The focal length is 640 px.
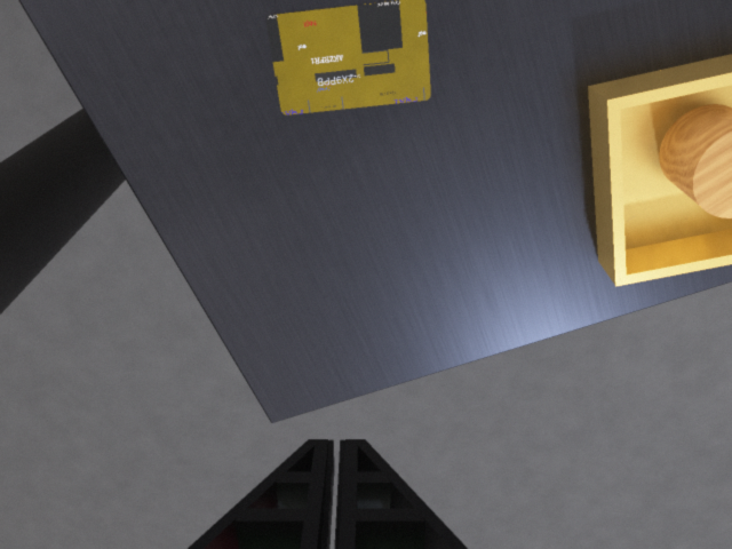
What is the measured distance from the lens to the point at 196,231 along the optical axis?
405mm

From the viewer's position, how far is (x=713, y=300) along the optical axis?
4.884ft

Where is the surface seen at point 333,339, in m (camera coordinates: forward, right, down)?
(0.444, -0.023, 0.045)

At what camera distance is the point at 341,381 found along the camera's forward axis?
1.516ft

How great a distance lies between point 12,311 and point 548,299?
56.18 inches

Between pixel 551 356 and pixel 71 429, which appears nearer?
pixel 551 356

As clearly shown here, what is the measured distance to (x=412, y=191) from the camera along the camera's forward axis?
15.45 inches

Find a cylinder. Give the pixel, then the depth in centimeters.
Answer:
[701,157], 33.4 centimeters

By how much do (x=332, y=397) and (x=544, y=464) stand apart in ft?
4.692

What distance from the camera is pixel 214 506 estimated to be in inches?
71.09

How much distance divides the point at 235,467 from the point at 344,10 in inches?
62.18

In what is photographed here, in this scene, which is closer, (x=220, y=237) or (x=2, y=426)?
(x=220, y=237)

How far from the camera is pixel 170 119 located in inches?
14.59

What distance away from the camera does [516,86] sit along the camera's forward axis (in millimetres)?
362

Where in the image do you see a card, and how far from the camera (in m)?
[350, 56], 0.353 m

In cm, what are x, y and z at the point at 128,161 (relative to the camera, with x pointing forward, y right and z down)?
(38.3, -14.2, -6.7)

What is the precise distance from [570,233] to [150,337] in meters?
1.309

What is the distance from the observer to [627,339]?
5.052ft

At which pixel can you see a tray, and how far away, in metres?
[649, 195], 0.391 metres

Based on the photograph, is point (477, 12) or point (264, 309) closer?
point (477, 12)
